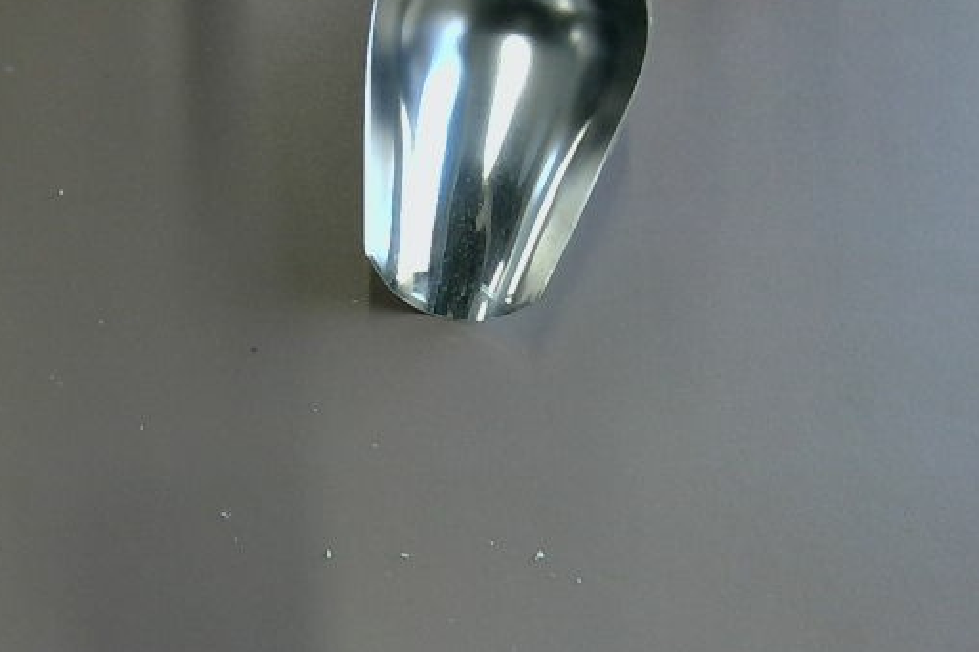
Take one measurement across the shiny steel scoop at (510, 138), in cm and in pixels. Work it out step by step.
Physical size ~ 8.8 cm
Edges: (366, 138), (614, 138)
Size in the image = 614 - 366 = 248 px
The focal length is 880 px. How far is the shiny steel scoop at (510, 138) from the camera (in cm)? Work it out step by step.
Depth = focal length * physical size / size in the image = 880 * 8.8 / 248 = 31.2 cm
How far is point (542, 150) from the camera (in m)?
0.318
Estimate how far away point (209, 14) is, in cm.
34.5
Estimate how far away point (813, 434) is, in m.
0.336
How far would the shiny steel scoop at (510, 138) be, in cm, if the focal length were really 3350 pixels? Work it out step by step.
Depth = focal length * physical size / size in the image = 3350 * 8.8 / 248 = 118.9 cm
